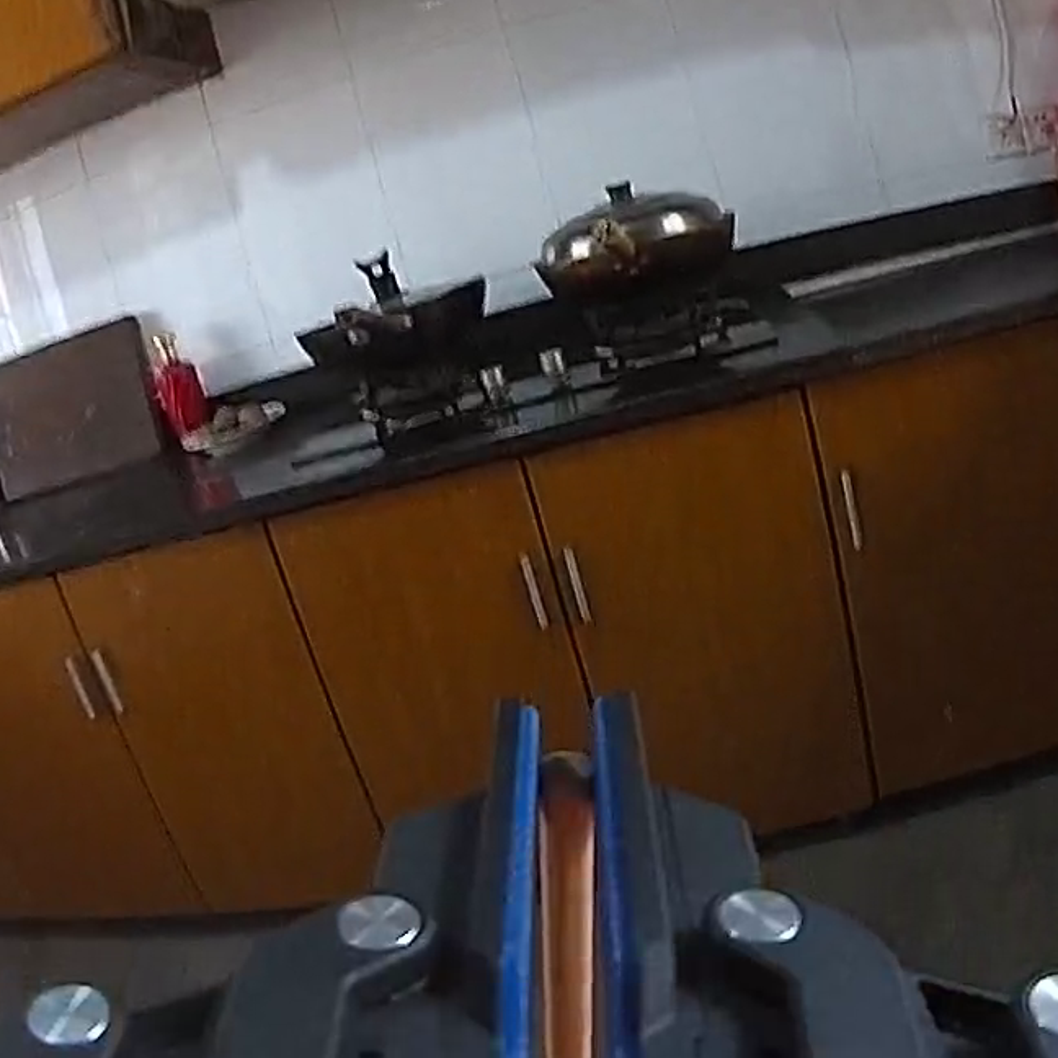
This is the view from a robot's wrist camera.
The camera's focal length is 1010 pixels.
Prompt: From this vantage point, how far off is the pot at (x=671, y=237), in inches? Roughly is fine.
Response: 56 in from the camera.

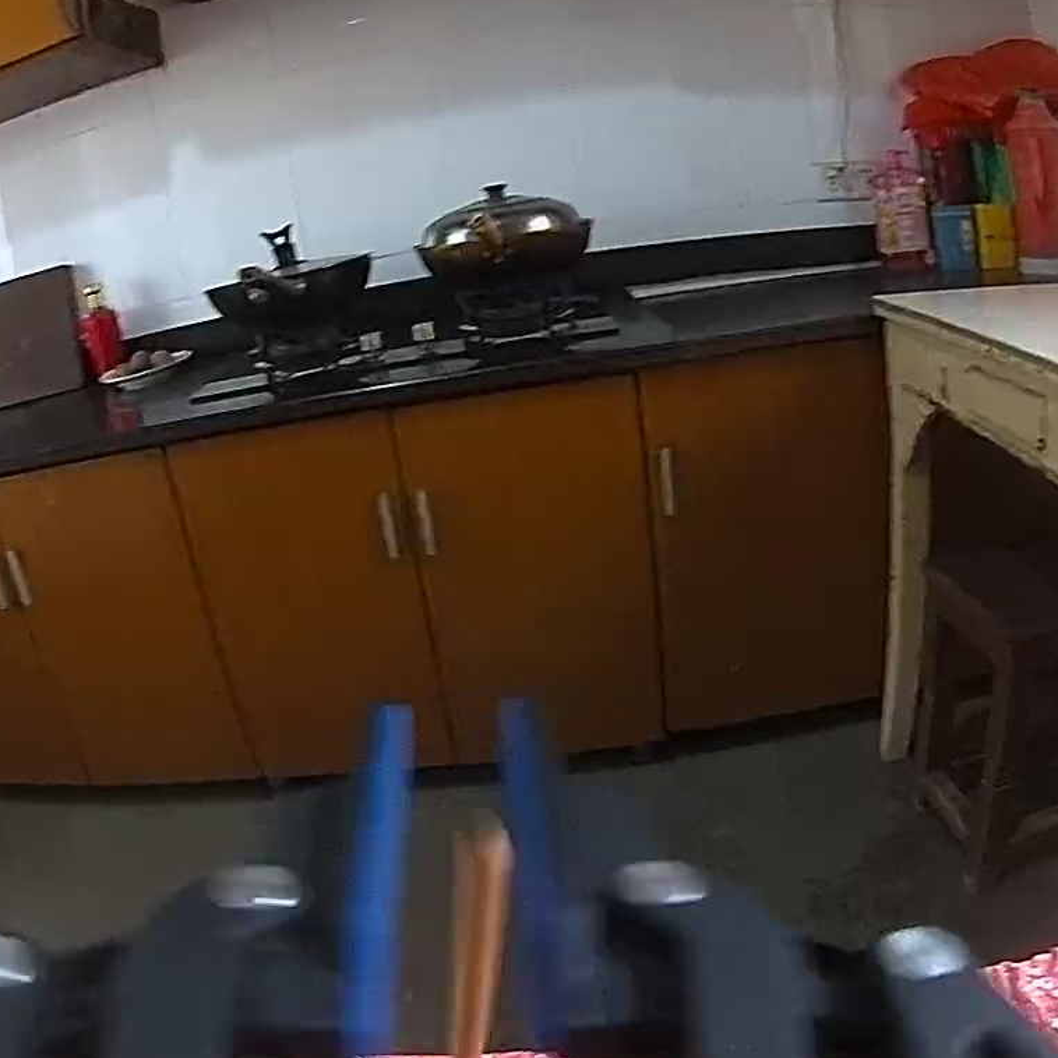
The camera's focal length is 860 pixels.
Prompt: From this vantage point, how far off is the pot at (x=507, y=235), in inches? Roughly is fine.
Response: 54 in from the camera.

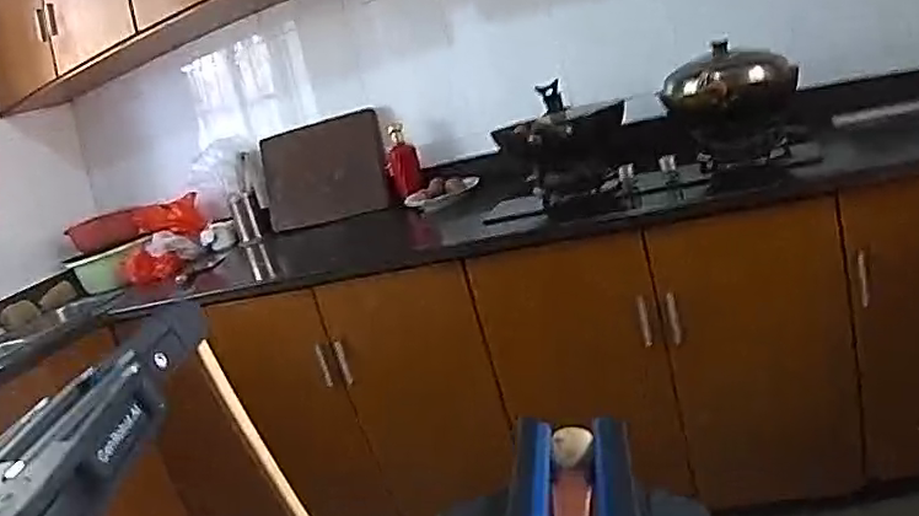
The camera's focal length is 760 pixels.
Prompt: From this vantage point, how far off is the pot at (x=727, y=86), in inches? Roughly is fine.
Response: 60 in from the camera.

